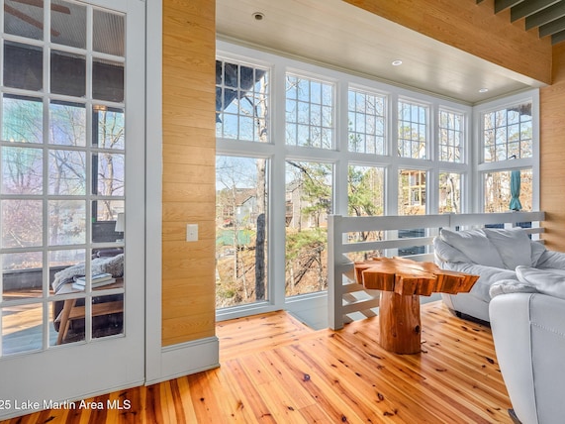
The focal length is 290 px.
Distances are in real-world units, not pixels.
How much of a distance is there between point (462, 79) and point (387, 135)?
4.00 feet

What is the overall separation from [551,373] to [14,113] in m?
2.78

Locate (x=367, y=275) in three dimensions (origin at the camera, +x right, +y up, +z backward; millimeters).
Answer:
(596, -446, -2036)

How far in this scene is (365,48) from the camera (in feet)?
10.5

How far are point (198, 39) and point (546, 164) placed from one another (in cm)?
467

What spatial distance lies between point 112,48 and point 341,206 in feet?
9.05

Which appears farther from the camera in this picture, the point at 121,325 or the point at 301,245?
the point at 301,245

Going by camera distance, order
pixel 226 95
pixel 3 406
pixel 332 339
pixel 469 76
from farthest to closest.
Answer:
pixel 469 76, pixel 226 95, pixel 332 339, pixel 3 406

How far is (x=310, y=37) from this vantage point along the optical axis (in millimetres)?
3022

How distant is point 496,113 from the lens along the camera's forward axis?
4.64m

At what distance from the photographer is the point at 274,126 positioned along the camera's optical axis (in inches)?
129

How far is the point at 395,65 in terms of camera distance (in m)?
3.61

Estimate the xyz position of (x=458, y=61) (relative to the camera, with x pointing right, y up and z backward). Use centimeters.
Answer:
(203, 173, -333)

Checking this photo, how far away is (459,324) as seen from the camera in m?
2.70

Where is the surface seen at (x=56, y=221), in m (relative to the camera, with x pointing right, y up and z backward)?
(-1.27, -0.05, -1.70)

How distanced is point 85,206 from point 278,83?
92.6 inches

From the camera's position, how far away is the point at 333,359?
2111 mm

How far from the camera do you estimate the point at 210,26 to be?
2.04 meters

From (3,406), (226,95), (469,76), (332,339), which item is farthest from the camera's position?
(469,76)

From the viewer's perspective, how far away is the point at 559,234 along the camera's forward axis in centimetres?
382

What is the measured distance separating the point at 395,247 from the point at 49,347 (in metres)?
2.82

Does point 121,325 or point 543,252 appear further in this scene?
point 543,252

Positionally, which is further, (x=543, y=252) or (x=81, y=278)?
(x=543, y=252)
